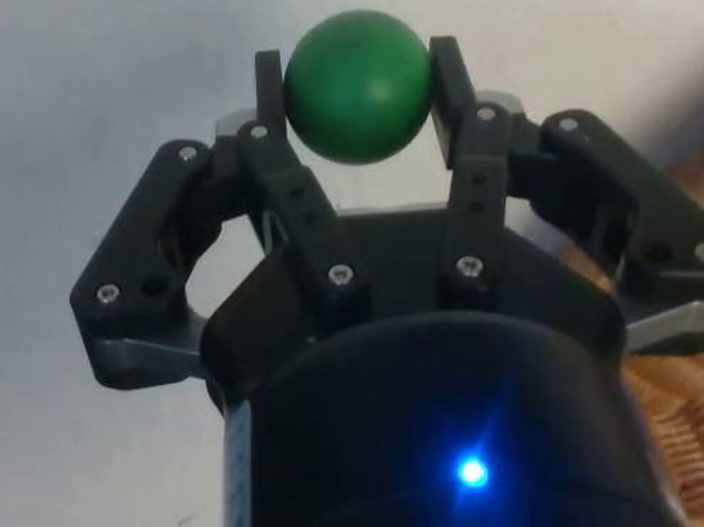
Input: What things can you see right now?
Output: I can see my gripper with a lit blue light, a green ball, a pale surface and something brown and woven-looking at the right edge.
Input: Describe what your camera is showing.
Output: My black two-fingered gripper is holding a smooth green ball between its fingertips above a pale surface, with a blue light glowing on the gripper's body.
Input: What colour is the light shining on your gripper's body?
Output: The light is blue.
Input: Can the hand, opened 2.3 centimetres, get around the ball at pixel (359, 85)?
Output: No
